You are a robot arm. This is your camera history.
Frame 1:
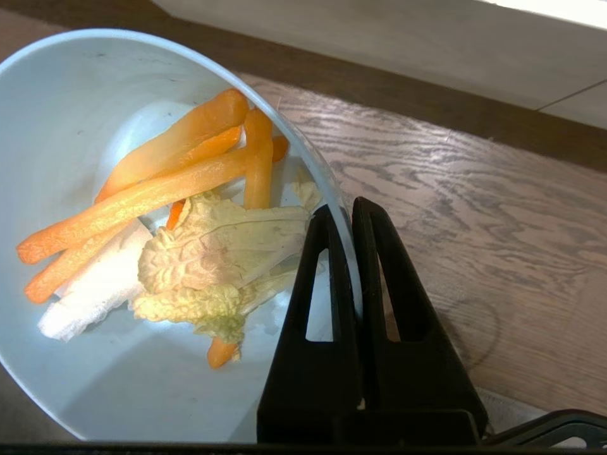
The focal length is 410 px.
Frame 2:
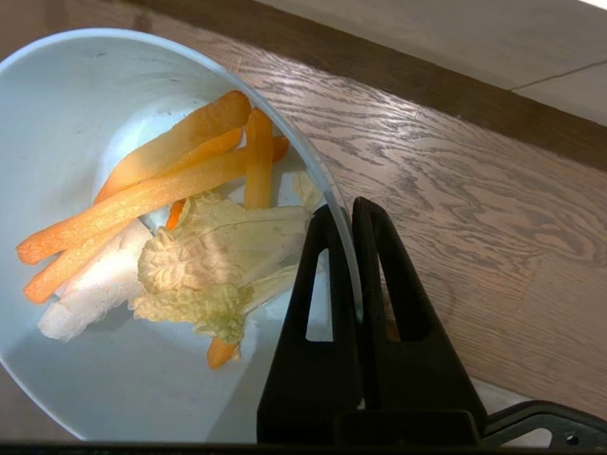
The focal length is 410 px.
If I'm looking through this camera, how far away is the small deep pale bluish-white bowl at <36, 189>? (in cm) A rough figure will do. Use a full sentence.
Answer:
Seen from the camera, the small deep pale bluish-white bowl at <36, 189> lies at a depth of 13 centimetres.
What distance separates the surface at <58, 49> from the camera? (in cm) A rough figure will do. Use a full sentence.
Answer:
Seen from the camera, the surface at <58, 49> lies at a depth of 9 centimetres.
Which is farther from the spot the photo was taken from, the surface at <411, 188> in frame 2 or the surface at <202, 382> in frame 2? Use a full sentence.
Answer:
In terms of distance to the camera, between the surface at <411, 188> in frame 2 and the surface at <202, 382> in frame 2 the larger belongs to the surface at <411, 188> in frame 2.
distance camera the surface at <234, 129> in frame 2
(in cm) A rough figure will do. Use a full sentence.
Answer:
The range from the camera to the surface at <234, 129> in frame 2 is 13 centimetres.
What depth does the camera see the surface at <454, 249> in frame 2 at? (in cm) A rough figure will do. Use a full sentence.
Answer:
The camera is separated from the surface at <454, 249> in frame 2 by 71 centimetres.
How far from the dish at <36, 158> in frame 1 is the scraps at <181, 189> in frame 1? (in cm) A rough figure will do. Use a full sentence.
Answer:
The vector from the scraps at <181, 189> in frame 1 to the dish at <36, 158> in frame 1 has a length of 5 centimetres.
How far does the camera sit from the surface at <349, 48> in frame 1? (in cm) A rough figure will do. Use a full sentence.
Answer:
The estimated depth of the surface at <349, 48> in frame 1 from the camera is 54 centimetres.
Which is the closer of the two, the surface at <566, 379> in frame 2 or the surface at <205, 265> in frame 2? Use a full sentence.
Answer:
Comparing the surface at <566, 379> in frame 2 with the surface at <205, 265> in frame 2, the nearer to the camera is the surface at <205, 265> in frame 2.
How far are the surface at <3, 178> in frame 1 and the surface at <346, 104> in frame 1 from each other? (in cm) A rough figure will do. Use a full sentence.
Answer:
Between the surface at <3, 178> in frame 1 and the surface at <346, 104> in frame 1, the distance is 66 centimetres.
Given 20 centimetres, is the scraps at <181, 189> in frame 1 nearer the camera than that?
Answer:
yes
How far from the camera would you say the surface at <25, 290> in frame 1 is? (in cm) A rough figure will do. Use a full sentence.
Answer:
The camera is separated from the surface at <25, 290> in frame 1 by 13 centimetres.
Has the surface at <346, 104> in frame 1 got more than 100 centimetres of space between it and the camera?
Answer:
no
